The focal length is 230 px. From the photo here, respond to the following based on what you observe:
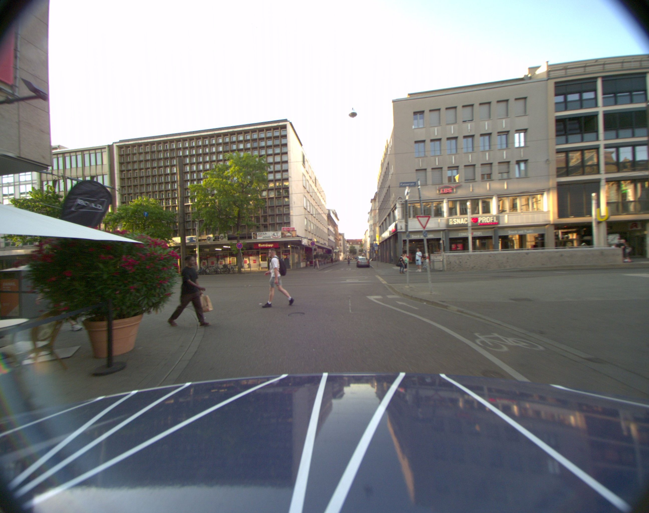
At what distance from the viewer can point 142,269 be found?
3611 mm

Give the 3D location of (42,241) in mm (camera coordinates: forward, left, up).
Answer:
(2377, 2954, 179)

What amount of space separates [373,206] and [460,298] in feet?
156

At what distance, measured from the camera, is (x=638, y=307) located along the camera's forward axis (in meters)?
5.63

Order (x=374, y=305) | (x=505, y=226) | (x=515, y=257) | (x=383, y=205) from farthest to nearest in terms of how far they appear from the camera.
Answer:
1. (x=383, y=205)
2. (x=505, y=226)
3. (x=515, y=257)
4. (x=374, y=305)

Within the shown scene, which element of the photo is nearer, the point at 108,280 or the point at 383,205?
the point at 108,280

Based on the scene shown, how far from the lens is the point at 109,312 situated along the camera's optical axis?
3296mm

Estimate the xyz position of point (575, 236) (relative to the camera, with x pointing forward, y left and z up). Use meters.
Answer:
(26.62, -29.18, 2.62)

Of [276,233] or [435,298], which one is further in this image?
[276,233]

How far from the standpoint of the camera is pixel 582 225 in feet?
86.2

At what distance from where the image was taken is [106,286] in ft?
10.5

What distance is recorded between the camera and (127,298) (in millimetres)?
3384

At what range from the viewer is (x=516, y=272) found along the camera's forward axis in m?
15.9

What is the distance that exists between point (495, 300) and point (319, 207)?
136ft

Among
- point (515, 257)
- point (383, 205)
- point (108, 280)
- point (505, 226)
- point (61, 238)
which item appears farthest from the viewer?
point (383, 205)

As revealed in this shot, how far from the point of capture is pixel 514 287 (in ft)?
29.8

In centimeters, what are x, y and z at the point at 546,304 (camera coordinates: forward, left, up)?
(645, -626, -130)

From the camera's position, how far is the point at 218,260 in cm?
2920

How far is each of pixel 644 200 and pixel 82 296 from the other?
39.9 metres

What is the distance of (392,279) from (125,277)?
13779mm

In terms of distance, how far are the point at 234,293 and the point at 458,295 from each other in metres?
9.98

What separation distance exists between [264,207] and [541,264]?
2391cm

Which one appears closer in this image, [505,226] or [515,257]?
[515,257]
